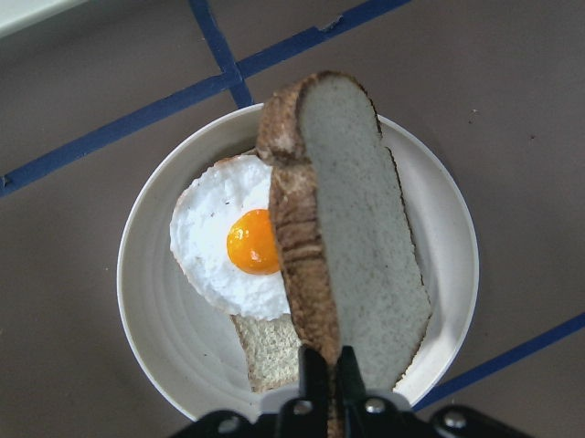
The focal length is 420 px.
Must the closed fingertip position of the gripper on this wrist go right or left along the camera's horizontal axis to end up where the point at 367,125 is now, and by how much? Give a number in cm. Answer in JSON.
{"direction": "right", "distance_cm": 2.0}

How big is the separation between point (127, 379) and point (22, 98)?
17.2 centimetres

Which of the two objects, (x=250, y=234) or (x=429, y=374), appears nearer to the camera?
(x=250, y=234)

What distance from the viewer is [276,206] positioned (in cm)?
14.2

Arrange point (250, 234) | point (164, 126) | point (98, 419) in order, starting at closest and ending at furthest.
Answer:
point (250, 234) → point (164, 126) → point (98, 419)

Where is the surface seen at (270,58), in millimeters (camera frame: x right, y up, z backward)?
(-16, 89, -238)

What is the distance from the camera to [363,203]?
171 millimetres

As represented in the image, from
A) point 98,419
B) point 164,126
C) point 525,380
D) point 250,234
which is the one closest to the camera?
point 250,234

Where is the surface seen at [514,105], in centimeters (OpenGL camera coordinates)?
(13.1, 6.7, -25.6)

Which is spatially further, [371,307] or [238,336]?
[238,336]

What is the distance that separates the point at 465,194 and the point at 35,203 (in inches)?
9.95

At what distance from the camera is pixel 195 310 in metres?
0.249

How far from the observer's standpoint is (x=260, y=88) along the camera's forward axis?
0.787 feet

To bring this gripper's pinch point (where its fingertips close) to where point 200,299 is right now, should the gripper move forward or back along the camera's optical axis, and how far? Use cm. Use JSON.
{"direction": "forward", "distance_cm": 8.8}

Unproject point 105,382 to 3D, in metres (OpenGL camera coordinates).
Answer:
(-0.116, -0.101, -0.255)

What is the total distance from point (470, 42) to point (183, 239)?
200 mm

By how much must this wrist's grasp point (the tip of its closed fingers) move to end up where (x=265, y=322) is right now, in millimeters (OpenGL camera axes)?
(-29, -1, -81)

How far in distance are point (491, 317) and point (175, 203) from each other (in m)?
0.211

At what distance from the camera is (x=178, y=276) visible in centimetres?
24.4

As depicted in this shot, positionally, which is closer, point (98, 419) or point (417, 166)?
point (417, 166)

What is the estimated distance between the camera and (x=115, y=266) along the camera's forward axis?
0.808ft

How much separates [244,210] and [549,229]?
0.644 feet

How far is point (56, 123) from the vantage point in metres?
0.231

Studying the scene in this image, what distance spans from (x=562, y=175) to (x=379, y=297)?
17.5 centimetres

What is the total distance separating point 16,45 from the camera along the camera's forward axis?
223 millimetres

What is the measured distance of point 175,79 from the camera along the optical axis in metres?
0.235

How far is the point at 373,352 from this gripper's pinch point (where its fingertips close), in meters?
0.020
